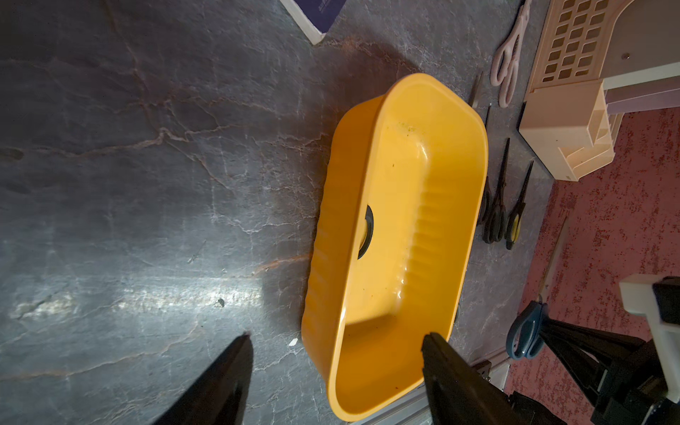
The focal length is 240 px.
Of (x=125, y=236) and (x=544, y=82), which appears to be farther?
(x=544, y=82)

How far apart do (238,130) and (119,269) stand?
3.99 inches

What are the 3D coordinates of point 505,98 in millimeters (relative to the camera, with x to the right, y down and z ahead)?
(267, -167, 378)

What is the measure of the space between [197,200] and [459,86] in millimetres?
320

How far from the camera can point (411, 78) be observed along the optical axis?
0.498ft

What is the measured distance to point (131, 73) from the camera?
12.2 centimetres

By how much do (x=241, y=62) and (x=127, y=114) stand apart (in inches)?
2.74

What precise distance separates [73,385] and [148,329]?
0.039 m

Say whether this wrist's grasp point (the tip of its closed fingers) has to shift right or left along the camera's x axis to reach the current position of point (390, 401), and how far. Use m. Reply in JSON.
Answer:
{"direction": "right", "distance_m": 0.046}

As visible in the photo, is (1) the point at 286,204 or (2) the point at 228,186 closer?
(2) the point at 228,186

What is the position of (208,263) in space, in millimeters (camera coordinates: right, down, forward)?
(-86, 33, 160)

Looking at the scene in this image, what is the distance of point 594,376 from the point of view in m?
0.247

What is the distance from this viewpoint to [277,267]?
0.192 metres

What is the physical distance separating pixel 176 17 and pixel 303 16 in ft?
0.245

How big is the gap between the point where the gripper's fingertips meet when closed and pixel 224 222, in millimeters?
110

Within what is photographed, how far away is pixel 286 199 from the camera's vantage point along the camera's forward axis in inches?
7.33

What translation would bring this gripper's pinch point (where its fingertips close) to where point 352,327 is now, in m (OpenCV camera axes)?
(0.016, 0.065, 0.157)

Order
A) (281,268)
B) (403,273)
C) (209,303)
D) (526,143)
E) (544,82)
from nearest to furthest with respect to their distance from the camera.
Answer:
1. (209,303)
2. (281,268)
3. (403,273)
4. (544,82)
5. (526,143)

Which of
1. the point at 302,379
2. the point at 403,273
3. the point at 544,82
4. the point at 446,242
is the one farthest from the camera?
the point at 544,82

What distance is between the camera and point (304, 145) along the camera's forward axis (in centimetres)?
18.7

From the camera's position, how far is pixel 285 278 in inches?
7.79

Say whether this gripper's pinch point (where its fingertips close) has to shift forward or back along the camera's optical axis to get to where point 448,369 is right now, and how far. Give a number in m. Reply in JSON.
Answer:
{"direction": "back", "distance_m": 0.020}

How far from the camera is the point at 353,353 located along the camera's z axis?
0.783ft

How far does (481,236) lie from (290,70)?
1.331ft

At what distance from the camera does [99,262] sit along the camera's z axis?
12.7cm

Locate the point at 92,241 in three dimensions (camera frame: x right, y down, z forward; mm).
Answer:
(-128, 15, 124)
